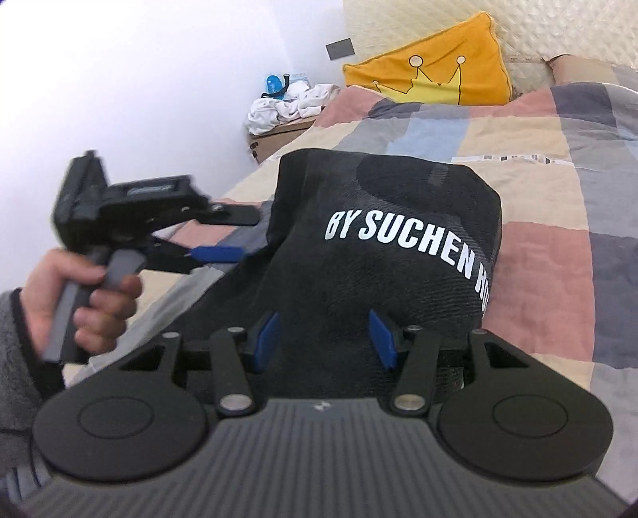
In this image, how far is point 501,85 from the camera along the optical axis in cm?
71.5

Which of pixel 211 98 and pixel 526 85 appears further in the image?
pixel 211 98

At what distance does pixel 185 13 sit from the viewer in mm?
951

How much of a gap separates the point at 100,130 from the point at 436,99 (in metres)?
1.279

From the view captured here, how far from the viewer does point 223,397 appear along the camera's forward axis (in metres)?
0.057

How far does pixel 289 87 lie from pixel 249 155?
438 mm

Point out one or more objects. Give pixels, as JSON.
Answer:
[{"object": "black garment", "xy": [398, 238]}]

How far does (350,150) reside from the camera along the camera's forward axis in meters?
0.706

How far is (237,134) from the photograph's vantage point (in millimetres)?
1352

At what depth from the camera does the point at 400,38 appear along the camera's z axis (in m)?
0.958

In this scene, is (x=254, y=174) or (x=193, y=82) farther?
(x=193, y=82)

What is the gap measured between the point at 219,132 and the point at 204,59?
387mm

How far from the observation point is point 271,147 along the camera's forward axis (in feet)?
4.305

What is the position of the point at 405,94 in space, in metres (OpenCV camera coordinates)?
(0.275, -0.529, 0.880)

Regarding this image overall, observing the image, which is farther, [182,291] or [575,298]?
[182,291]

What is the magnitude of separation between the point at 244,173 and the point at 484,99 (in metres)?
1.129

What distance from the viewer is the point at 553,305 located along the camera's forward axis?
0.220 meters

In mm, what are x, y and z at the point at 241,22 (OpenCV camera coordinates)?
(-428, -1185, 1160)
